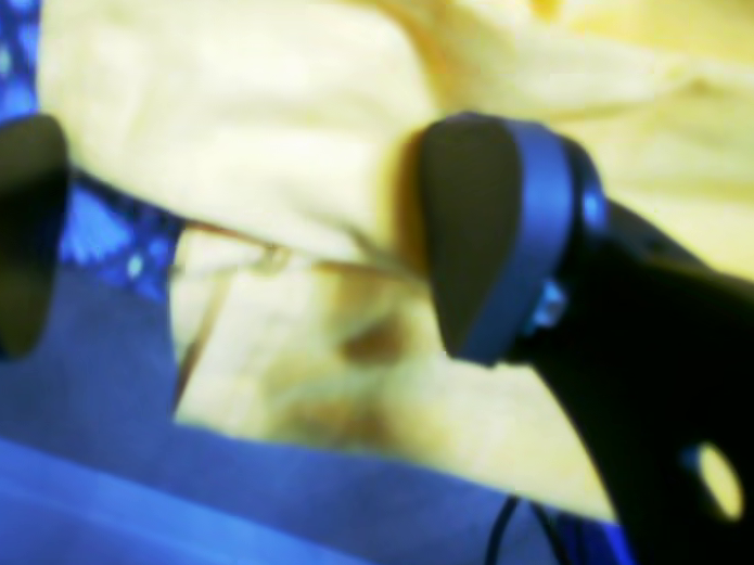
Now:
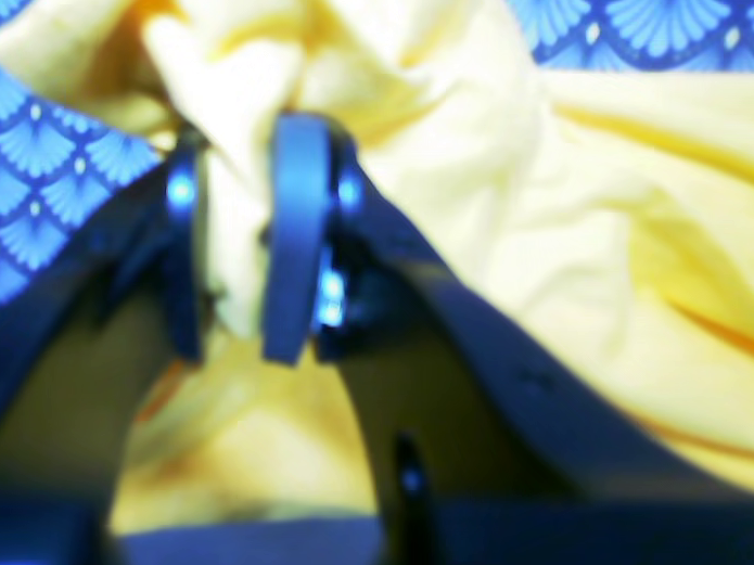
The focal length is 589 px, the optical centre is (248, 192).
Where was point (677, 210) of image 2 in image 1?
out of view
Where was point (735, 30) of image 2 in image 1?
out of view
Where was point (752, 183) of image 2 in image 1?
out of view
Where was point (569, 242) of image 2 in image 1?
out of view
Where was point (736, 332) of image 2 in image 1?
out of view
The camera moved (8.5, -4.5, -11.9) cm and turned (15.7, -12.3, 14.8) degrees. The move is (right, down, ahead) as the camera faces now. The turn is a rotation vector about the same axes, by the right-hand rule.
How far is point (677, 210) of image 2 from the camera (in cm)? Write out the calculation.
Same point in image 1: out of view, so can't triangulate
Estimated depth ≈ 20.6 cm
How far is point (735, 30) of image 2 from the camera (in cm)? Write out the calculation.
Same point in image 1: out of view, so can't triangulate
Estimated depth ≈ 17.7 cm
